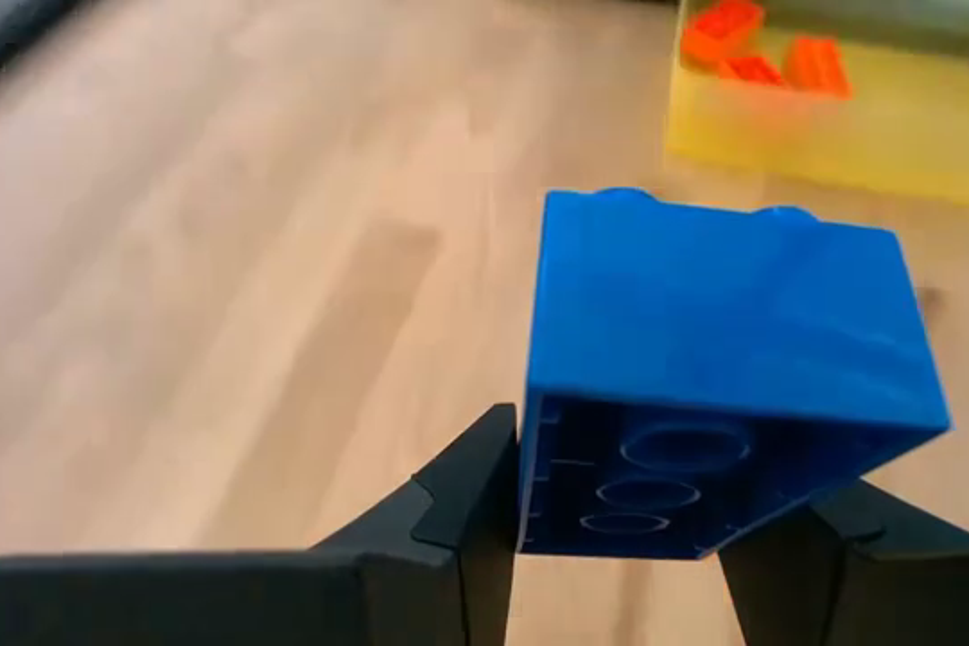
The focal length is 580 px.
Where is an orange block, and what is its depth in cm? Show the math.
Pixel: (815, 72)
Edges: (785, 68), (842, 68)
Span in pixels = 842 − 785 = 57 px
True span ≈ 4.1 cm
Distance from the camera = focal length × true span / span in pixels = 580 × 4.1 / 57 = 41.7 cm
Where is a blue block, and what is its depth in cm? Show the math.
Pixel: (733, 375)
Edges: (528, 368), (938, 388)
Span in pixels = √((938 − 528)² + (388 − 368)²) = 410 px
True span ≈ 3.5 cm
Distance from the camera = focal length × true span / span in pixels = 580 × 3.5 / 410 = 5.0 cm
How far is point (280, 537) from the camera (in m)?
0.255
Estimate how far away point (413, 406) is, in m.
0.289
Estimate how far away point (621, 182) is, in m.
0.372
